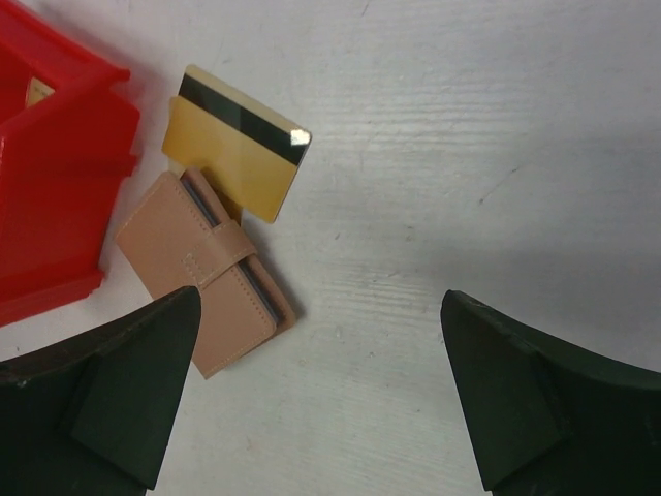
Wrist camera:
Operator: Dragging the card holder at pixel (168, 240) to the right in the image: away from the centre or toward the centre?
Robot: toward the centre
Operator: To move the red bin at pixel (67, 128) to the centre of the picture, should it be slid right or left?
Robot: right
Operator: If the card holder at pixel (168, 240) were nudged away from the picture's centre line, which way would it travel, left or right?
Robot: left
